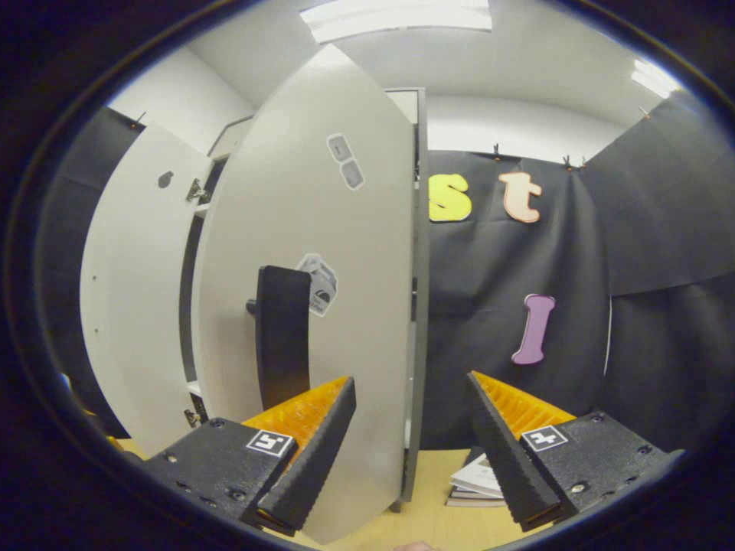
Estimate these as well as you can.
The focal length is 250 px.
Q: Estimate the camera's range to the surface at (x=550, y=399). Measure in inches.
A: 23.9 in
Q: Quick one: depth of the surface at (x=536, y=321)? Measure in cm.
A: 68.7 cm
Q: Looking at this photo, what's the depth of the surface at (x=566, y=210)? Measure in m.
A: 0.716 m
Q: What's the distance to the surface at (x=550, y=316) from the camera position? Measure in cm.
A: 67.3 cm
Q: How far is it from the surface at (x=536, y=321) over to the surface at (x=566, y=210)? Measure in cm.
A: 53.7 cm
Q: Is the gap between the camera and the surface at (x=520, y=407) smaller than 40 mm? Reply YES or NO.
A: NO
